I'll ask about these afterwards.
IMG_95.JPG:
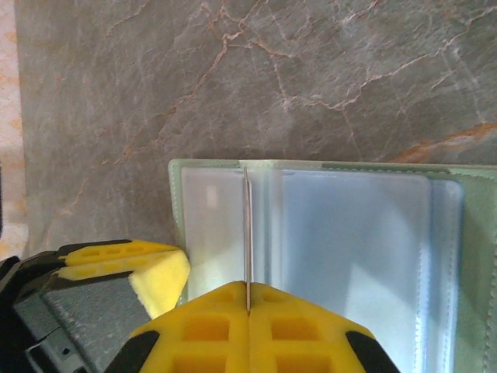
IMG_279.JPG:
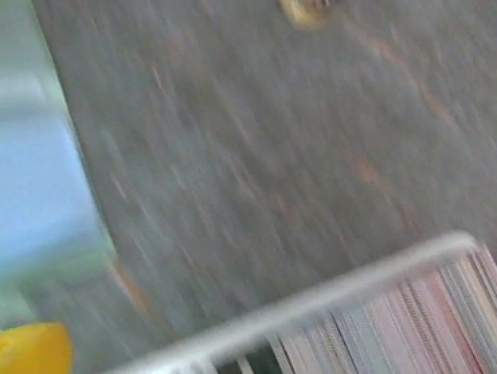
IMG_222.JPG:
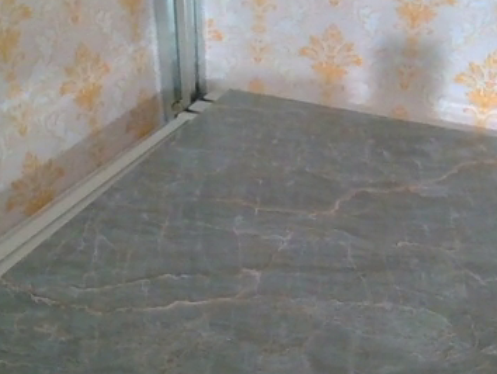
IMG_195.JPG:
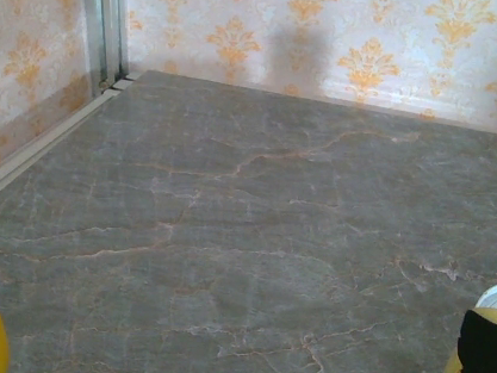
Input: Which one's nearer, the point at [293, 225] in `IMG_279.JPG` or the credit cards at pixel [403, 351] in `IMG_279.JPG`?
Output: the credit cards at pixel [403, 351] in `IMG_279.JPG`
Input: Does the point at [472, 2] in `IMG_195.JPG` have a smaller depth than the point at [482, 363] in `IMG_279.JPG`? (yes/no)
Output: no
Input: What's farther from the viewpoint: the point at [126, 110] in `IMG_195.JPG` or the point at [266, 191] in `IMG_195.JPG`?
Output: the point at [126, 110] in `IMG_195.JPG`
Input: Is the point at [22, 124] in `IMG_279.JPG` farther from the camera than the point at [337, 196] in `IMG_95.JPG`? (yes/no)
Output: yes
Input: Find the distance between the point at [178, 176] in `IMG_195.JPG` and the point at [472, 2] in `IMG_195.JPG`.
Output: 30.6 centimeters
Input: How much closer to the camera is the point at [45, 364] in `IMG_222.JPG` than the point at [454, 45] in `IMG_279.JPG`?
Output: 18.8 centimeters
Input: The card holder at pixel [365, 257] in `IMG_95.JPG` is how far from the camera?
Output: 11.0 centimeters
